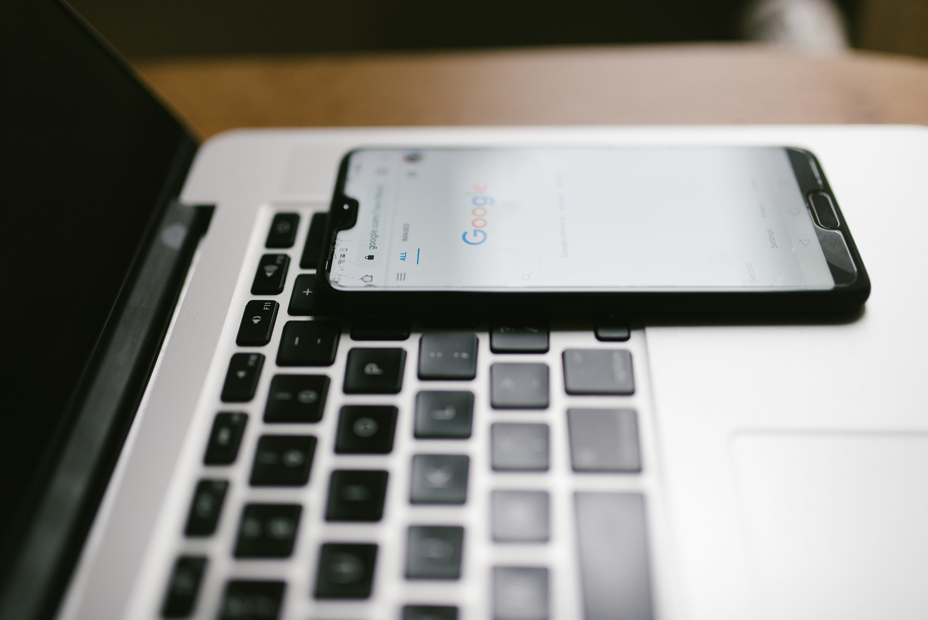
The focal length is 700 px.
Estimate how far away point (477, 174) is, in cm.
21.8
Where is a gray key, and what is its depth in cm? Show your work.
Location: (598, 371)
Opposite edges: (564, 369), (631, 373)
Size in pixels = sqrt((631 - 564)^2 + (373 - 369)^2) = 67 px
Real size: about 1.8 cm
Distance from the camera = focal length * real size / size in pixels = 700 * 1.8 / 67 = 18.8 cm
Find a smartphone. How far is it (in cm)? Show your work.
Location: (587, 231)
Opposite edges: (327, 231), (851, 239)
Size in pixels = sqrt((851 - 327)^2 + (239 - 231)^2) = 524 px
Real size: about 15.2 cm
Distance from the camera = focal length * real size / size in pixels = 700 * 15.2 / 524 = 20.3 cm
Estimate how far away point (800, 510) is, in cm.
16.3
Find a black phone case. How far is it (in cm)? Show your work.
Location: (605, 299)
Opposite edges: (319, 288), (865, 277)
Size in pixels = sqrt((865 - 319)^2 + (288 - 277)^2) = 546 px
Real size: about 15.0 cm
Distance from the camera = focal length * real size / size in pixels = 700 * 15.0 / 546 = 19.2 cm
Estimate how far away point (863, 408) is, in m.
0.17
